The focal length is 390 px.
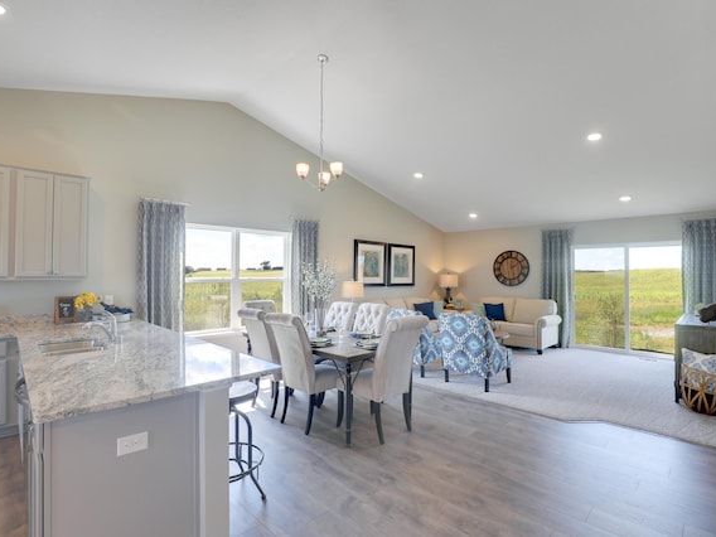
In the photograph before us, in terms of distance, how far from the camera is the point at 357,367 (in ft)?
12.0

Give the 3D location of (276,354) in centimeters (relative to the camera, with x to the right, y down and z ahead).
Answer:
(-82, 86, 386)

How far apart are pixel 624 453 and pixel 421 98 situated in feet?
12.9

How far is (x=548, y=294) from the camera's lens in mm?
7608

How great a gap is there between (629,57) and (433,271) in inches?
227

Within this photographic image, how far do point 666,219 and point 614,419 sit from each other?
4336 millimetres

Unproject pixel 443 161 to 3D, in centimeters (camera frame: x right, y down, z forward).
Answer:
(128, -161, 590)

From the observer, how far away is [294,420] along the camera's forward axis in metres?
3.75

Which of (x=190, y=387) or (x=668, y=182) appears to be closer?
(x=190, y=387)

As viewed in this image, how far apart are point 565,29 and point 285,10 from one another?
230 centimetres

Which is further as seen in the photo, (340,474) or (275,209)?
(275,209)

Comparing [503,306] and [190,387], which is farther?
[503,306]

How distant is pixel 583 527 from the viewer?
87.4 inches

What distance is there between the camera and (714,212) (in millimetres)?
6078

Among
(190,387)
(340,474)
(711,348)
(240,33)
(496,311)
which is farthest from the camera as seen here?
(496,311)

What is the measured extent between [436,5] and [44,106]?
3.85 meters

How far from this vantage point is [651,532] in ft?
7.19

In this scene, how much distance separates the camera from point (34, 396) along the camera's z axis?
5.03 feet

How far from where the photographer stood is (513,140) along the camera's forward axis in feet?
16.4

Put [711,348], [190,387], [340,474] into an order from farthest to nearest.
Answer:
[711,348] > [340,474] > [190,387]

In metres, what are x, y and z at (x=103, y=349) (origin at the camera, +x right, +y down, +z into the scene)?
(-1.70, 0.54, 2.55)

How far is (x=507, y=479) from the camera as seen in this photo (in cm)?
271

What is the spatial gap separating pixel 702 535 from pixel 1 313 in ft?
18.1
